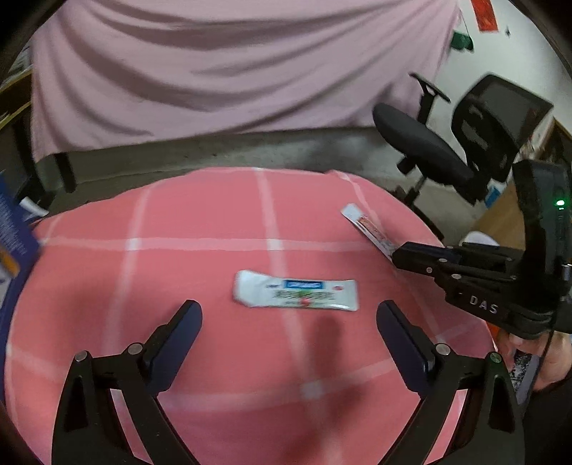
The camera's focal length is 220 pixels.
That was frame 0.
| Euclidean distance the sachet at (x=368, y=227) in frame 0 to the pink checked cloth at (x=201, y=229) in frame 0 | 0.148 meters |
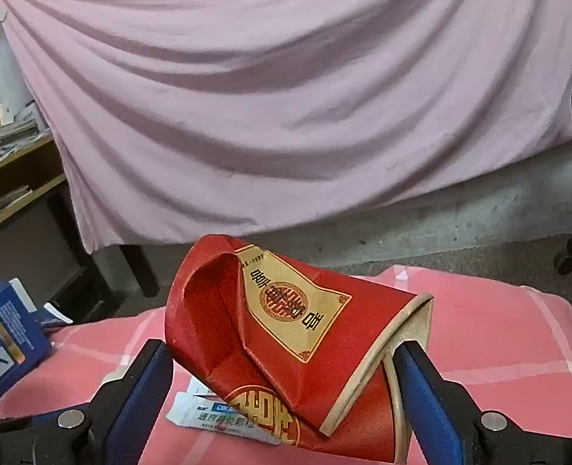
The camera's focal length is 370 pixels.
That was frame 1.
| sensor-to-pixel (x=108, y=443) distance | 0.064 meters |
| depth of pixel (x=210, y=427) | 0.189 meters |
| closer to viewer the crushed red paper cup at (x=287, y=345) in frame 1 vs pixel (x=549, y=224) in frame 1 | the crushed red paper cup at (x=287, y=345) in frame 1 |
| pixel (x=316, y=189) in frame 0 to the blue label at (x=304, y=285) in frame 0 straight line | 0.108 meters |
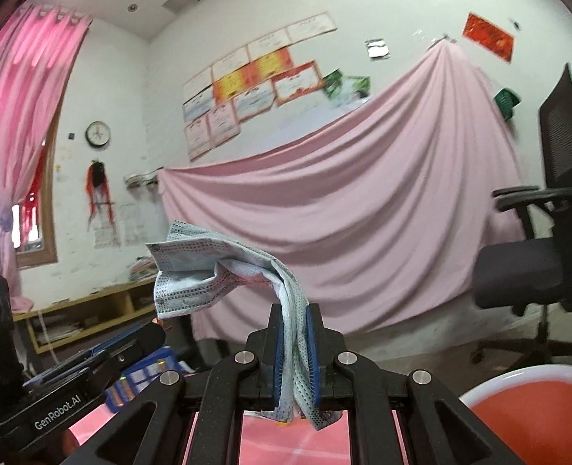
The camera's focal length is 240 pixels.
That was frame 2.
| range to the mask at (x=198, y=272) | 0.128 meters |
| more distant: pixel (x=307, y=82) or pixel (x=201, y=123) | pixel (x=201, y=123) |
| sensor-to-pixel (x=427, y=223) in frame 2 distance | 0.886 meters |
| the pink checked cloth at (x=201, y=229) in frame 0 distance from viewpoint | 0.153 meters |
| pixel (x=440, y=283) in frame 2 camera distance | 0.870 meters |
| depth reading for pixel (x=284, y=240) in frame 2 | 1.105 meters |
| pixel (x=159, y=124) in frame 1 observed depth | 0.957 meters |
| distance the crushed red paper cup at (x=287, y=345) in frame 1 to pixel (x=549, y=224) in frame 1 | 1.135 meters |
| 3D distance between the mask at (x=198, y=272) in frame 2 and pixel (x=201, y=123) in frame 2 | 1.523 meters |
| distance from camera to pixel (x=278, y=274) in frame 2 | 0.120 meters |
